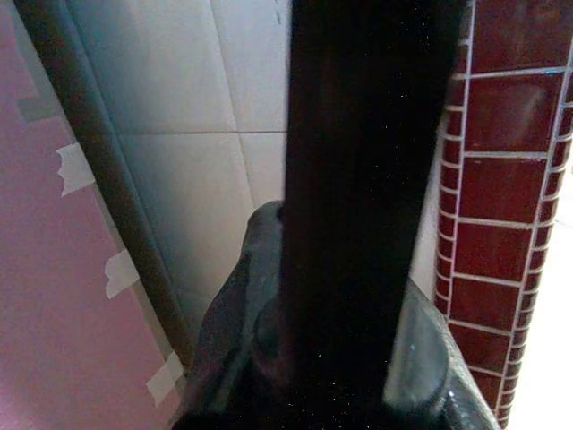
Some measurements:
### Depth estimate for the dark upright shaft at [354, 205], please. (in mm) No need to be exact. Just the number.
52

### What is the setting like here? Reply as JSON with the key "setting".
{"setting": "a tiled area with pale tiles and dark red tiles"}

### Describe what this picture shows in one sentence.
A dark upright shaft and a black object stand in front of pale tiles, with a pink surface edged with bits of tape on the left and dark red tiles on the right.

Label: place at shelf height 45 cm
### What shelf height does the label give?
The label gives a shelf height of 45 cm.

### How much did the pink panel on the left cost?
The photo can't show what it cost.

